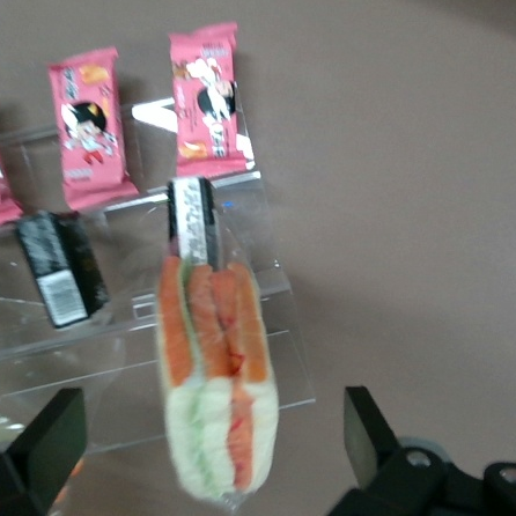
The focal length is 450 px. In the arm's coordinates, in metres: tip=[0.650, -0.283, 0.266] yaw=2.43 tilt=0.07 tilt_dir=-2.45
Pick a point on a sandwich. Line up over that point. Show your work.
Sandwich: pixel (214, 365)
Going straight down, the gripper lands at: (222, 368)
Gap right in the picture: about -0.003 m
Gap up in the picture: about 0.001 m
Picture right, in the arm's axes = (cos(yaw), sin(yaw)) = (cos(2.43), sin(2.43)) = (-0.757, 0.653)
Picture up, in the arm's axes = (-sin(yaw), cos(yaw)) = (-0.653, -0.757)
Move = gap right * picture right + gap up * picture up = -0.003 * (-0.757, 0.653) + 0.001 * (-0.653, -0.757) = (0.002, -0.003) m
New position = tip + move = (0.650, -0.283) + (0.002, -0.003) = (0.652, -0.286) m
Distance to move = sqrt(0.002^2 + (-0.003)^2) = 0.004 m
Lined up to begin with (within 0.02 m)? 0.004 < 0.02, so yes
